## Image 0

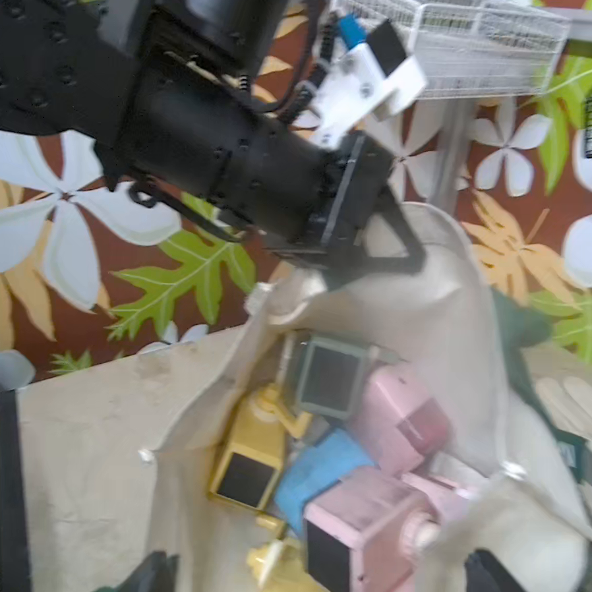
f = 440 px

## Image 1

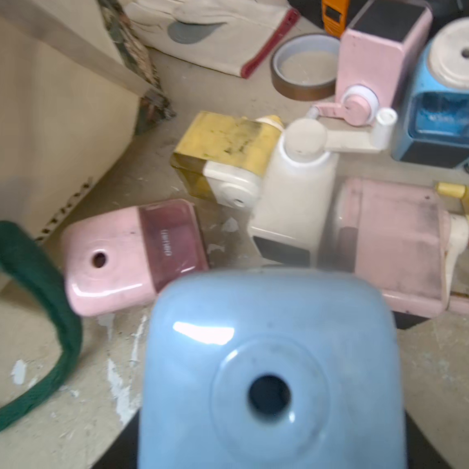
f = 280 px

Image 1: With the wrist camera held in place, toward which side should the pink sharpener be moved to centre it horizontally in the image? right
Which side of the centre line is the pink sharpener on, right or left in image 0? right
